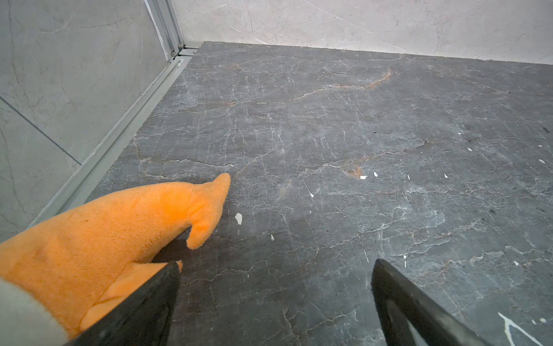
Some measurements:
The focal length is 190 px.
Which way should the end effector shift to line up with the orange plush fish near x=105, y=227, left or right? Left.
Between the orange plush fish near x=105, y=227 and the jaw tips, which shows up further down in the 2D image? The jaw tips.
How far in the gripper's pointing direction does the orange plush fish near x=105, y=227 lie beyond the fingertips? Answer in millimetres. 25 mm.
